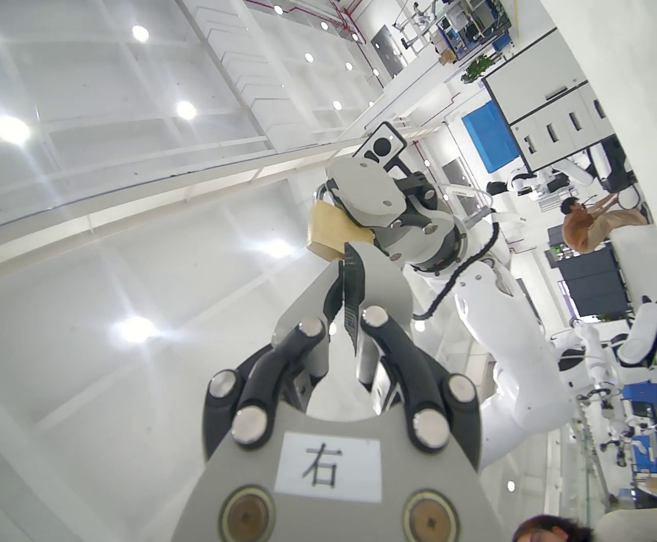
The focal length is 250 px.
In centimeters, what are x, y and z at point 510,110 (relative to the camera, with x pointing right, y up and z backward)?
(111.7, 90.8, -146.5)

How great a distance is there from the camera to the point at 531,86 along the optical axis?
4.483 ft

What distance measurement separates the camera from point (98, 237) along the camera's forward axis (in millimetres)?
2660

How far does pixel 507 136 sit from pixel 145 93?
477.7 centimetres

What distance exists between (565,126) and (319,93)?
17.609 feet

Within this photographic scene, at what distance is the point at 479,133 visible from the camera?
5.549 ft

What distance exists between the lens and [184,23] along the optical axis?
14.145ft

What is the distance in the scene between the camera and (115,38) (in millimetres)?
3416

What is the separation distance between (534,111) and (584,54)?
1.530 metres

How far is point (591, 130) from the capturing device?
127.3 cm

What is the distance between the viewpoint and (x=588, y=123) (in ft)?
4.167

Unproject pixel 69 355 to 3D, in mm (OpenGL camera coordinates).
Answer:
(-2592, -983, -2192)

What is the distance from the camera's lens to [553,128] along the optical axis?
4.508ft

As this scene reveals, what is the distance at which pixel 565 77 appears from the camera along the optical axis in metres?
1.259

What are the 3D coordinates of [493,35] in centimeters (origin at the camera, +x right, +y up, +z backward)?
(297.6, 404.2, -418.6)
